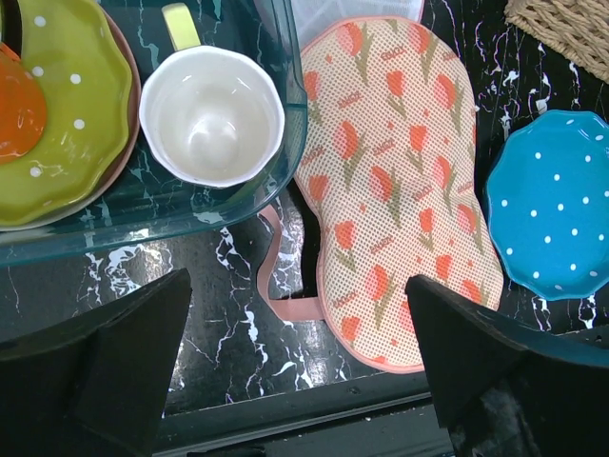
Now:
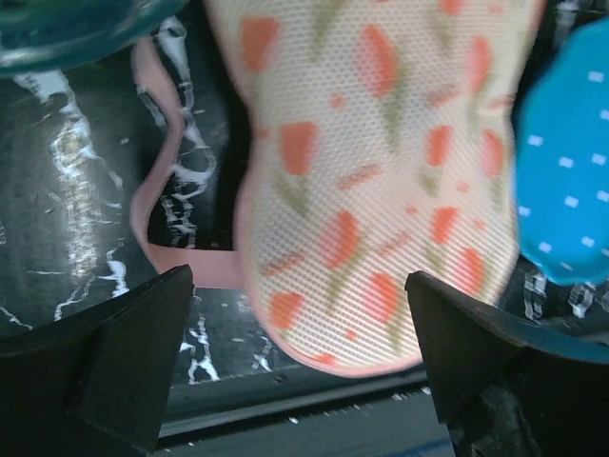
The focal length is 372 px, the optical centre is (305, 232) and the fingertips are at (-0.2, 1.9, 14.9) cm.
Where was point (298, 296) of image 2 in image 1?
[358, 319]
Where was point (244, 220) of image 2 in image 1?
[321, 277]
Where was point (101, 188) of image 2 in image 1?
[240, 270]
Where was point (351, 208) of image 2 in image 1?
[381, 263]
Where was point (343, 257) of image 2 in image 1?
[381, 293]
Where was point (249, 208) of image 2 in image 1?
[323, 270]
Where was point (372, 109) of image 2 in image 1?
[384, 207]
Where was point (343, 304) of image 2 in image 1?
[387, 322]
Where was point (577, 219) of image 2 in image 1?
[556, 251]
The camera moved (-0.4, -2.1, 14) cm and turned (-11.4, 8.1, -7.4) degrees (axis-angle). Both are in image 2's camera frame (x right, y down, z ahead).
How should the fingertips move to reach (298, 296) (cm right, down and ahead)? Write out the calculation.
In image 1: (358, 319)
Lens distortion: small
Without the rotation = (358, 319) rotated by (11.4, -8.1, 7.4) degrees = (298, 246)
Parallax in y = 246 − 296 = -50 px
Pixels from centre = 246 − 232 = 14 px
Depth = (focal length × move down − pixels from centre × move ahead) / parallax = (372 × (-2.1) − 14 × 14) / (-50) = (-781.2 − 196) / (-50) = -977.2 / (-50) = 19.5 cm
Right of the camera = (x − centre x) × depth / focal length = (298 − 305) × 19.5 / 372 = -0.4 cm
Down from the camera = (y − centre y) × depth / focal length = (296 − 232) × 19.5 / 372 = 3.4 cm
From the fingertips = (right, down, depth) − fingertips = (-0.4, 3.4, 19.5) − (-0.2, 1.9, 14.9) = (-0.2, 1.5, 4.6) cm
Between the fingers? no
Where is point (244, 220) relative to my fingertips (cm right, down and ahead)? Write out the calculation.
In image 1: (321, 277)
Lens distortion: small, but the parallax is too slight for a reliable depth
Estimated depth ≈ 17.3 cm
Right of the camera = (x − centre x) × depth / focal length = (244 − 305) × 17.3 / 372 = -2.8 cm
Down from the camera = (y − centre y) × depth / focal length = (220 − 232) × 17.3 / 372 = -0.6 cm
From the fingertips = (right, down, depth) − fingertips = (-2.8, -0.6, 17.3) − (-0.2, 1.9, 14.9) = (-2.6, -2.5, 2.4) cm
Between the fingers? no
